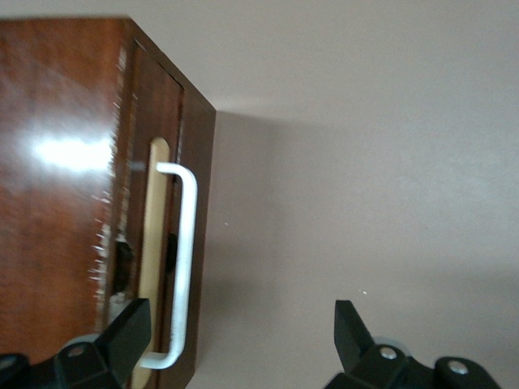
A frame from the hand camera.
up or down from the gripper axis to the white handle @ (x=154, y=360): Down.
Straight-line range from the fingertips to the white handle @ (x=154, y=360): 5 in.
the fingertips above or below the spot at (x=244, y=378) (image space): Above.
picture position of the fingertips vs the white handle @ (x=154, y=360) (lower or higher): Higher.
